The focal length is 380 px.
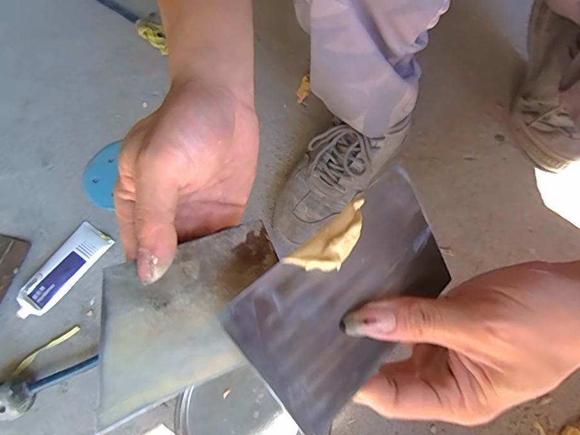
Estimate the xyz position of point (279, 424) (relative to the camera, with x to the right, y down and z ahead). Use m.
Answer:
(-0.012, 0.211, 0.392)

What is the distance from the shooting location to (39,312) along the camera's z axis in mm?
474

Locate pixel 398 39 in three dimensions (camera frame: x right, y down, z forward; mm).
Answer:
(86, -143, 311)

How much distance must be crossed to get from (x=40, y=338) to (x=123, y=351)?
39.8 centimetres

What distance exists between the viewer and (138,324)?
0.620 ft

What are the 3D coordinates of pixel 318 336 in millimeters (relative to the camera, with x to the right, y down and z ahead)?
(14, 60, 194)

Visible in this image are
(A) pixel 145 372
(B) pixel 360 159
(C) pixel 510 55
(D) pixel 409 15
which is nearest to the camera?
(A) pixel 145 372

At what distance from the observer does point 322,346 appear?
19.4cm

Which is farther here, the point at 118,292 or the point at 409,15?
the point at 409,15

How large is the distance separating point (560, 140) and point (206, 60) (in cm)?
50.7

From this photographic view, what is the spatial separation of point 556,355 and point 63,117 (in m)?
0.67

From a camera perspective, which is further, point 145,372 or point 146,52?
point 146,52

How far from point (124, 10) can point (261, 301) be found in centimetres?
69.0

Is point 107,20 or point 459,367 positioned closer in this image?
point 459,367

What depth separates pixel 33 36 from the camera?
0.64 m

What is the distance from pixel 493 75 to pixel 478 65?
0.03 m

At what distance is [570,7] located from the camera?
37.4cm

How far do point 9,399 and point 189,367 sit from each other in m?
0.38

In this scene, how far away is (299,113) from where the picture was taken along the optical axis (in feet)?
1.95

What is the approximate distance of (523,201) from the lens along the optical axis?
54.3 cm

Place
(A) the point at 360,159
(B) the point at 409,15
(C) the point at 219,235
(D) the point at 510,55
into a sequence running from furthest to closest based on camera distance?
(D) the point at 510,55, (A) the point at 360,159, (B) the point at 409,15, (C) the point at 219,235

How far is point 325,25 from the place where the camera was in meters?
0.27

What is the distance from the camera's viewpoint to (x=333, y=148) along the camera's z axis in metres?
0.49
